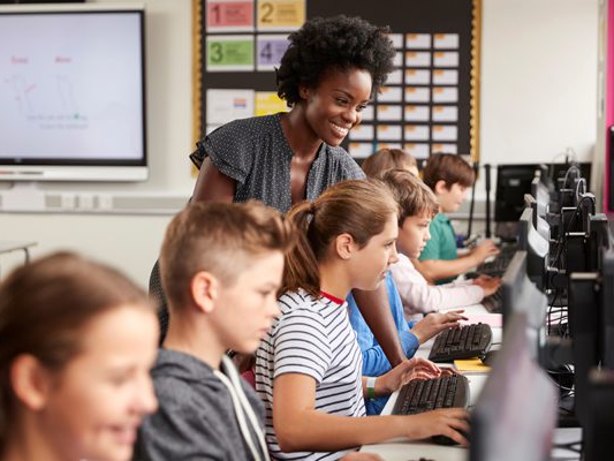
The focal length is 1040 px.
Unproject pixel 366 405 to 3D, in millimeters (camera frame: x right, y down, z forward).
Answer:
(138, 402, 2386)

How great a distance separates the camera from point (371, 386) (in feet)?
7.76

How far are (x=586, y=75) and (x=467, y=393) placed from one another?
4.21 meters

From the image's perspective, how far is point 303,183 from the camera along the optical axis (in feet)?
9.00

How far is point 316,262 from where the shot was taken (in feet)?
6.99

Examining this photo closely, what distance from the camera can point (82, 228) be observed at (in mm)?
6389

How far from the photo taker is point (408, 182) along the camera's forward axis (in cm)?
317

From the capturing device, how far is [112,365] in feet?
3.33

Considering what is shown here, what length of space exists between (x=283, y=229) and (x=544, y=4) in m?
4.69

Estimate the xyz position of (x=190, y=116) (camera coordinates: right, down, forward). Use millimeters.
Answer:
(-703, -686, 6267)

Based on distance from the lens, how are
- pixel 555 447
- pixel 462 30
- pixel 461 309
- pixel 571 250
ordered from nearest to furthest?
pixel 555 447
pixel 571 250
pixel 461 309
pixel 462 30

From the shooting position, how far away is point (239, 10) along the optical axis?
6.20 metres

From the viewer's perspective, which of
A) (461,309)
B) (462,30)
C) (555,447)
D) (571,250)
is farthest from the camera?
(462,30)

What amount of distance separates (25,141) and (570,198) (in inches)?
165

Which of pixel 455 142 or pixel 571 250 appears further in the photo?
pixel 455 142

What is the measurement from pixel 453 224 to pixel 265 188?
3.54 m

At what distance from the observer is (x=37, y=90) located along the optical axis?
6383mm

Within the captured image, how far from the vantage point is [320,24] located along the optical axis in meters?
2.76

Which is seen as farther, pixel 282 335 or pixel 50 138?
pixel 50 138

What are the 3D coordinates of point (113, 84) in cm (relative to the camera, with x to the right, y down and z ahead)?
(-117, -88, 626)

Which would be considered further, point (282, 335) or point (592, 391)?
point (282, 335)

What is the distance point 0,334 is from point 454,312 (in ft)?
7.18

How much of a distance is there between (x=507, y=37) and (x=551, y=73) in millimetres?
326
